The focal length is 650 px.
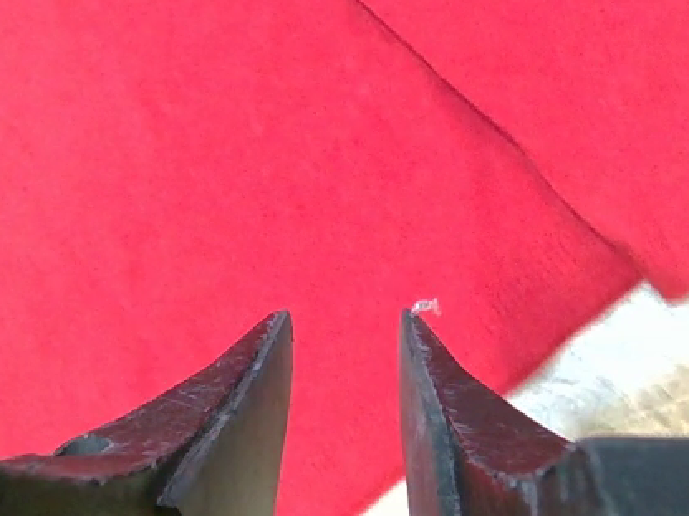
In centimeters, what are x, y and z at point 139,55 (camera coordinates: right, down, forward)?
(-7.7, -7.6, 24.5)

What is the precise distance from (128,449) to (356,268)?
0.163m

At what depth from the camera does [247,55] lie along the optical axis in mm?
235

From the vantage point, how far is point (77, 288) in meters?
0.268

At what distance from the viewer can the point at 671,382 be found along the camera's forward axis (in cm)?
21.4

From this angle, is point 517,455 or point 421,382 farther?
point 421,382

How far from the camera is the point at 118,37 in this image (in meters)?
0.247

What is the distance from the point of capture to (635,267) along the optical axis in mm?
207

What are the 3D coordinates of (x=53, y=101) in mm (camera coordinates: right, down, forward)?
(-114, -62, 258)

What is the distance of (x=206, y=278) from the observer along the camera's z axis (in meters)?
0.251

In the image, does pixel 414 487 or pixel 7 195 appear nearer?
pixel 414 487

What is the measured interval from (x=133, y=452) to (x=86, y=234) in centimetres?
20.6

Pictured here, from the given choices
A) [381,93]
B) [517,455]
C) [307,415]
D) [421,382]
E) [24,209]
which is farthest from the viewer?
[24,209]

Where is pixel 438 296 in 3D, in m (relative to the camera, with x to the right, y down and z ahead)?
(0.033, 0.014, 0.228)

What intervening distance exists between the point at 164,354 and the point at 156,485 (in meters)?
0.206

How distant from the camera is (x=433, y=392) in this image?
9.7 centimetres

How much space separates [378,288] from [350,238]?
0.067ft

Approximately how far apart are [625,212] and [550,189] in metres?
0.027

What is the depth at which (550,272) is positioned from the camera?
21.6cm

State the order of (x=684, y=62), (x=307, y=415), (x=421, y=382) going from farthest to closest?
(x=307, y=415)
(x=684, y=62)
(x=421, y=382)

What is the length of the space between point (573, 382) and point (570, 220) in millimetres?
56

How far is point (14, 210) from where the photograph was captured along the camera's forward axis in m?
0.272

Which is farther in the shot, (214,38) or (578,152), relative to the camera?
(214,38)
